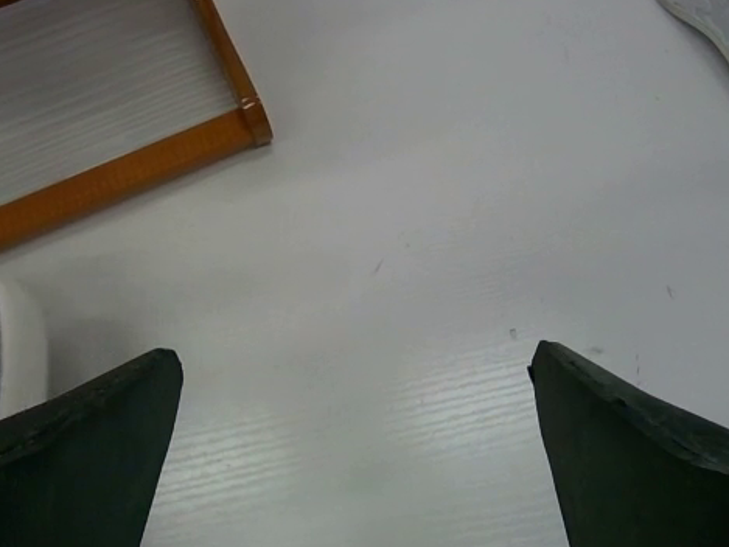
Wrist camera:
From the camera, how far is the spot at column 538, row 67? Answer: 38.8 cm
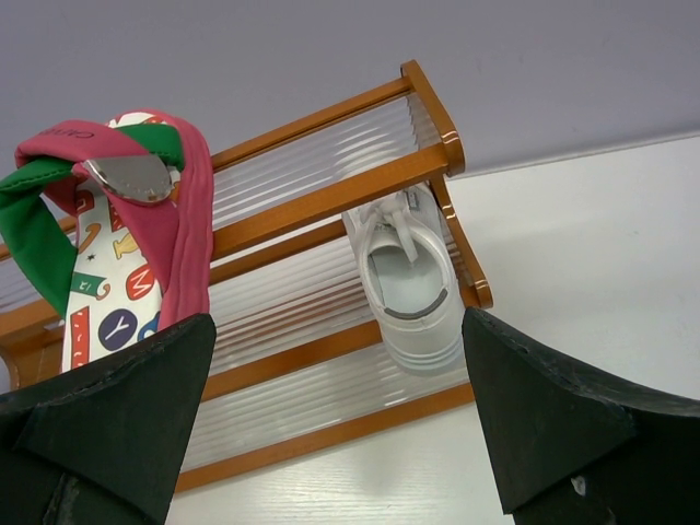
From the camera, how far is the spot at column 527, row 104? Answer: 54.0 cm
